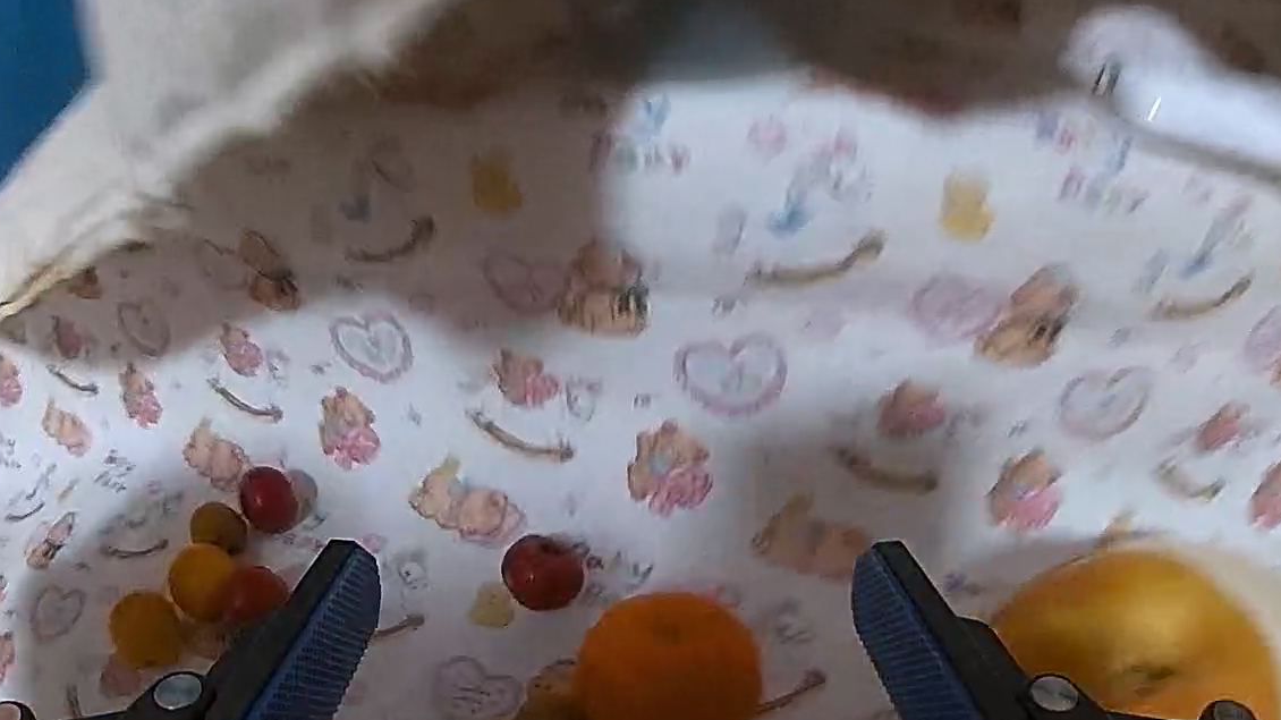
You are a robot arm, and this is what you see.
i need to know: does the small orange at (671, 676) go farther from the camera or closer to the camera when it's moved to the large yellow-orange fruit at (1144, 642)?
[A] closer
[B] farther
[A]
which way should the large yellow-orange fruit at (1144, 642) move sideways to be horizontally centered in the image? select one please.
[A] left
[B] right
[A]
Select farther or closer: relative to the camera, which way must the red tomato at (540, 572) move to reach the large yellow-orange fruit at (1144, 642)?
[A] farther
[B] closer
[B]
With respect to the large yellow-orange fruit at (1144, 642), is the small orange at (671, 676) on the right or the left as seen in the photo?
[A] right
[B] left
[B]
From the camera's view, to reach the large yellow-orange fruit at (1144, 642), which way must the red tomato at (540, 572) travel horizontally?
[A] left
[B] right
[B]
